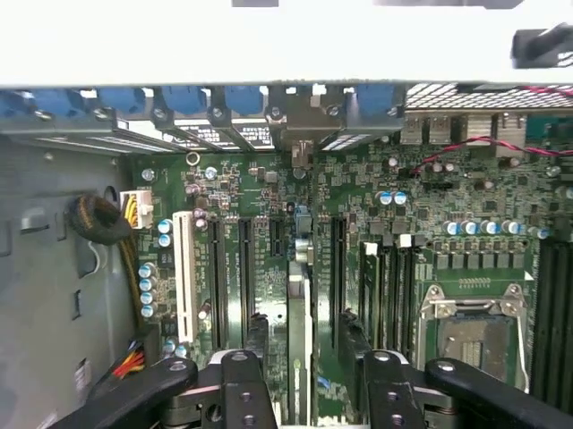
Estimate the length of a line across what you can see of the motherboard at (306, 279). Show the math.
Physical span ≈ 27.2 cm
Edges: (143, 303), (539, 245)
Span in pixels = √((539 − 143)² + (303 − 245)²) = 400 px
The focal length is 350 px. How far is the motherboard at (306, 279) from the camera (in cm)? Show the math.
Depth = focal length × physical span / span in pixels = 350 × 27.2 / 400 = 23.8 cm
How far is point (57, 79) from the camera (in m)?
0.08
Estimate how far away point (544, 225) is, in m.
0.24
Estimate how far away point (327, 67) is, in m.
0.08
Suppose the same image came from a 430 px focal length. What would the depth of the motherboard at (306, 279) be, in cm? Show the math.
Depth = focal length × physical span / span in pixels = 430 × 27.2 / 400 = 29.2 cm
